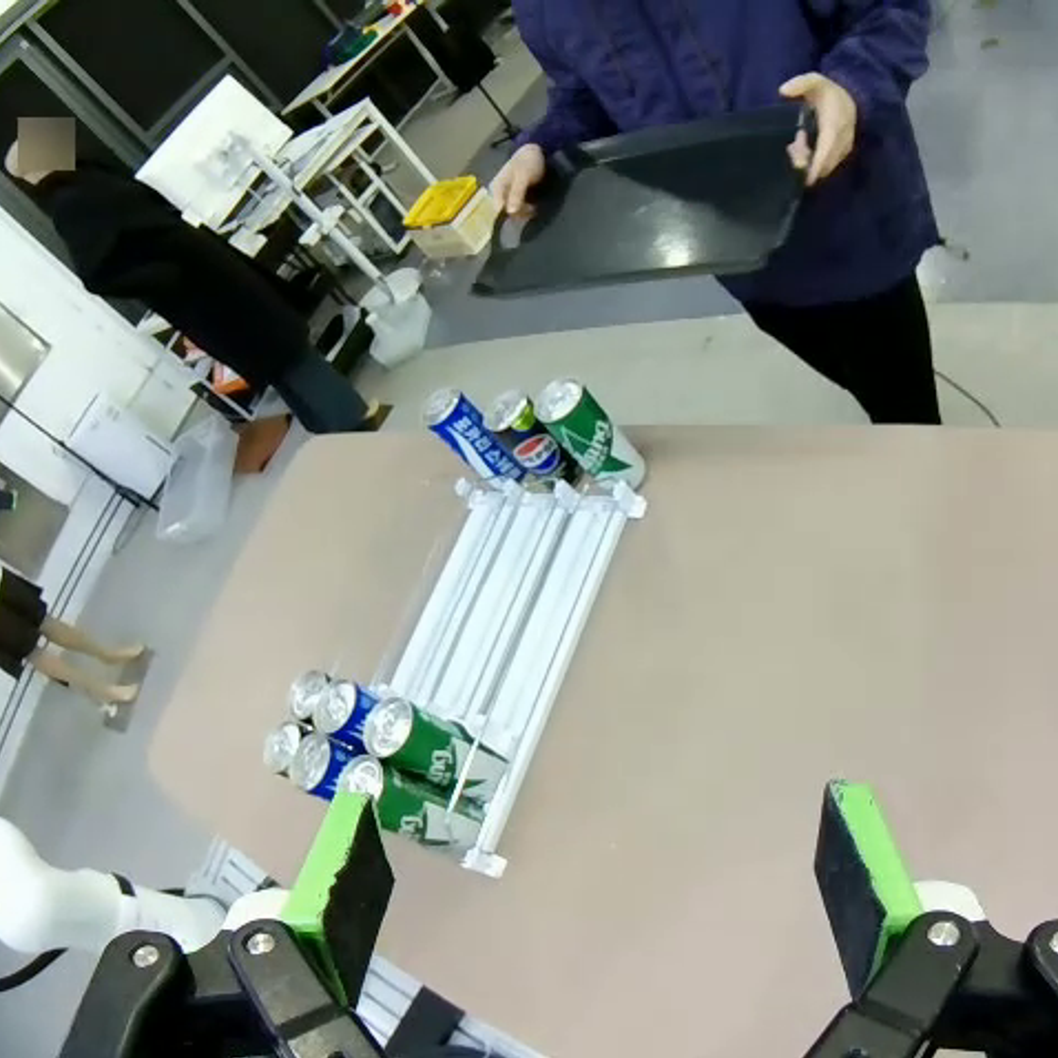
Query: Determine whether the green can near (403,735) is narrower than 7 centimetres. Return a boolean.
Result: true
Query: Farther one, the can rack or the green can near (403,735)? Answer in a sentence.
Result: Comparing how far the can rack and the green can near (403,735) are from the camera, the farther is the can rack.
